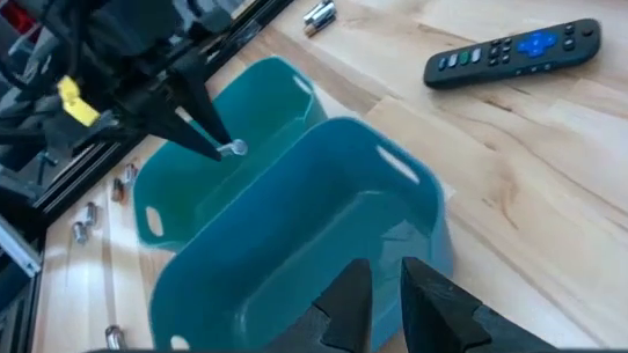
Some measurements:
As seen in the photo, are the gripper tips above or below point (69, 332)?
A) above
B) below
A
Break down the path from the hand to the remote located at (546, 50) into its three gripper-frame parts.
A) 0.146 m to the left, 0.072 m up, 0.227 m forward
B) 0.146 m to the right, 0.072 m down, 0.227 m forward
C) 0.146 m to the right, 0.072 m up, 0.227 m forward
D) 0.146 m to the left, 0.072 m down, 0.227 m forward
C
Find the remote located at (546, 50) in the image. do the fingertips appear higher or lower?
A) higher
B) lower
B
